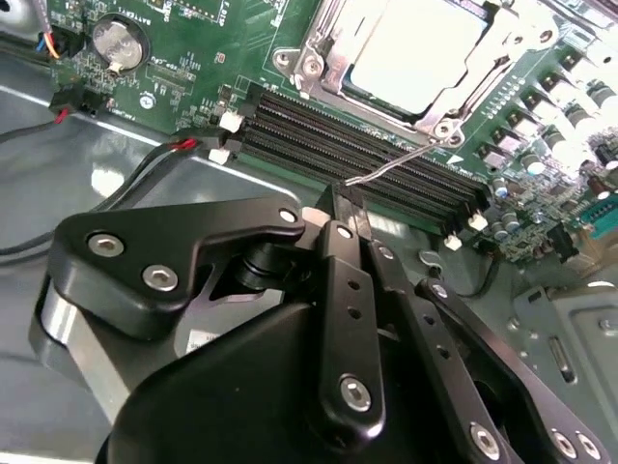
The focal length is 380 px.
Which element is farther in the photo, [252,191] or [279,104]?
[252,191]

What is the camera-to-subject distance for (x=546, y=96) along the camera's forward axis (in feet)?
0.567

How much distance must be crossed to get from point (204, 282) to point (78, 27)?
13.8cm

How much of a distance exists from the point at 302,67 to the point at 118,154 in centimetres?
9.8

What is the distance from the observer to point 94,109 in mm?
177

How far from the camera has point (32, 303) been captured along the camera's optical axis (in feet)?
0.416

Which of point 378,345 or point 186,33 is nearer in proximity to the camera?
point 378,345

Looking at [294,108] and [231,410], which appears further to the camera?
[294,108]

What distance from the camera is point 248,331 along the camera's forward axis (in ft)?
0.247

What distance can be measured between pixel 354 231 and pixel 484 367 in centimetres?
5.4

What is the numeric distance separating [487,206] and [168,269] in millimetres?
181

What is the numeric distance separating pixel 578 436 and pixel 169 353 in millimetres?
87

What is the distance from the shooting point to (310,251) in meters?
0.113

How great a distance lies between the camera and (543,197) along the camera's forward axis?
22.0cm

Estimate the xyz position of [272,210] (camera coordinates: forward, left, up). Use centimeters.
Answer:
(11.1, 1.0, 0.6)

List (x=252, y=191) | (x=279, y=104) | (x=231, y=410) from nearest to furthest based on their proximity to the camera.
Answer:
(x=231, y=410) < (x=279, y=104) < (x=252, y=191)

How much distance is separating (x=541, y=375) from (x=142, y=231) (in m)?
0.216

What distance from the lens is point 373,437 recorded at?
2.36 inches

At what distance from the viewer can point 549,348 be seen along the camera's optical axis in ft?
0.673

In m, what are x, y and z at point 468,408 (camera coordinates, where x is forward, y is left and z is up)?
(0.070, -0.030, -0.033)

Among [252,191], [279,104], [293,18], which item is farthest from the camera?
[252,191]

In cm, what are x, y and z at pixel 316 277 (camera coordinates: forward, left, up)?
(10.0, -0.2, -1.3)

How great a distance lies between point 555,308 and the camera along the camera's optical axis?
21.2cm
